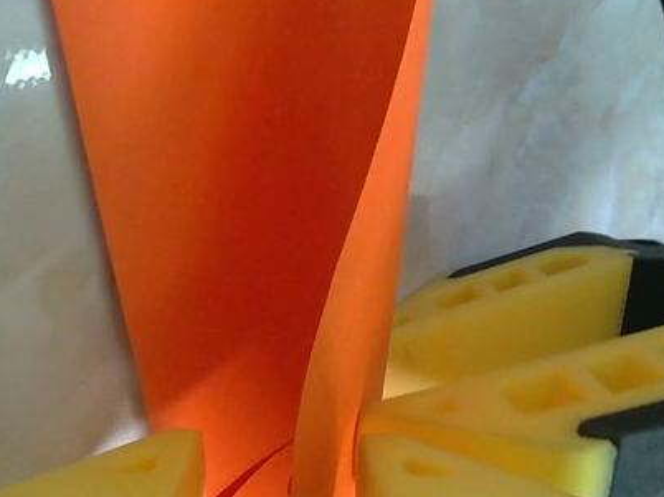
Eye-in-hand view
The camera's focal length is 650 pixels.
lateral offset of the orange sheet at (241,22) from the gripper fingers? (in centimeters) 0.6 centimetres left
How far is the orange sheet at (241,22) beyond where the jaws currently end, along the gripper axis? (in centimeters) roughly 3.5 centimetres
